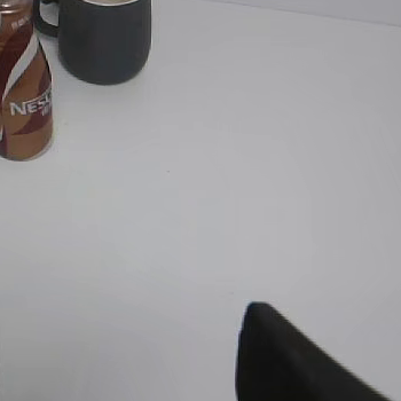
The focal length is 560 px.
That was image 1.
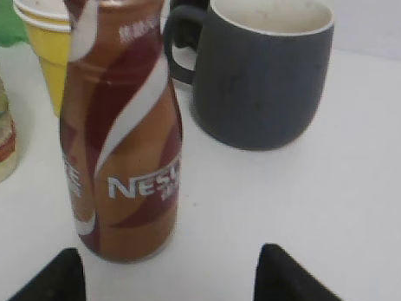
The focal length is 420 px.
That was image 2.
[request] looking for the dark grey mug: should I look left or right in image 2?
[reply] Right
